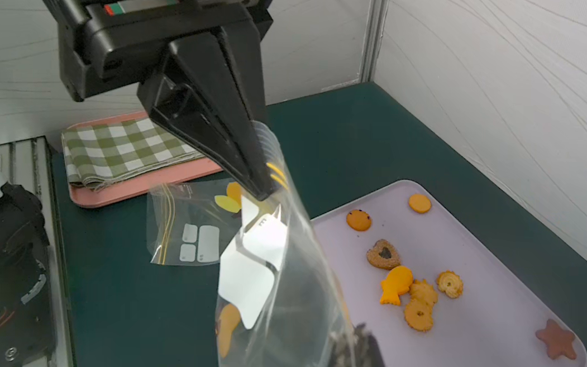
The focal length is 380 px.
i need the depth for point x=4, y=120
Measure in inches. 28.6 inches
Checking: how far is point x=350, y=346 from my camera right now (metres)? 0.085 metres
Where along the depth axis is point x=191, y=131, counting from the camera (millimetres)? 215 millimetres
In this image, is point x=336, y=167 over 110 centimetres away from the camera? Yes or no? no
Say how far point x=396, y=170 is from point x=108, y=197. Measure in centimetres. 51.7 centimetres
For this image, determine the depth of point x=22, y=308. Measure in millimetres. 517 millimetres
